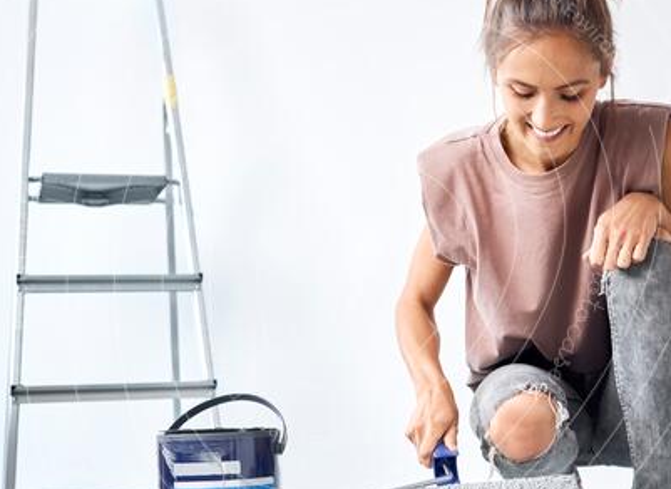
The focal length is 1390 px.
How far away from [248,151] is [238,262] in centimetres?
19

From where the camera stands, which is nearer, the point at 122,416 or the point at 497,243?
the point at 497,243

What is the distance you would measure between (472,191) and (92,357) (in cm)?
111

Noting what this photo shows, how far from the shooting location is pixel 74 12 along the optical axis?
2.44m

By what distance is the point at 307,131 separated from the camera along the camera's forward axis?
240cm

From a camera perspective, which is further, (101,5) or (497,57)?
(101,5)

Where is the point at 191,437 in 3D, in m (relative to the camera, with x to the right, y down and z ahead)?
(-0.14, 0.18, 1.30)

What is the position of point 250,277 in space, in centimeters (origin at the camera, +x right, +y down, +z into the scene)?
(-15, 6, 239)

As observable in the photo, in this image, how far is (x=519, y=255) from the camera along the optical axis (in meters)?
1.45

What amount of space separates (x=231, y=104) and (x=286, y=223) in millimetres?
231

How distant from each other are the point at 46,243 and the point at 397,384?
0.65 m

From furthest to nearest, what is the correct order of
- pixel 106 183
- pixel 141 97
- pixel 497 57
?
1. pixel 141 97
2. pixel 106 183
3. pixel 497 57

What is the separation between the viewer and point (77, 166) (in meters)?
2.41

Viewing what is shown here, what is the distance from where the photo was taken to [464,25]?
7.76 feet

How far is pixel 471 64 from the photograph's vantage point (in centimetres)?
236

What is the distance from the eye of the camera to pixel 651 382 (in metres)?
1.30

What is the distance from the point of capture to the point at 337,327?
7.76 ft

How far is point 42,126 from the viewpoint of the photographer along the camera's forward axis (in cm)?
243

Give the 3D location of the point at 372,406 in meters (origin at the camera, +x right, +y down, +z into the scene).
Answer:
(0.06, 0.27, 2.34)

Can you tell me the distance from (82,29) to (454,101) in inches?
25.8

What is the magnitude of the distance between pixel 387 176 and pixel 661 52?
0.50 m

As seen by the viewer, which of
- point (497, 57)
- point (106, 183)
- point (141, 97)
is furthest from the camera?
point (141, 97)

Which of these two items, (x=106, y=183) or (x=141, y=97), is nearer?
(x=106, y=183)
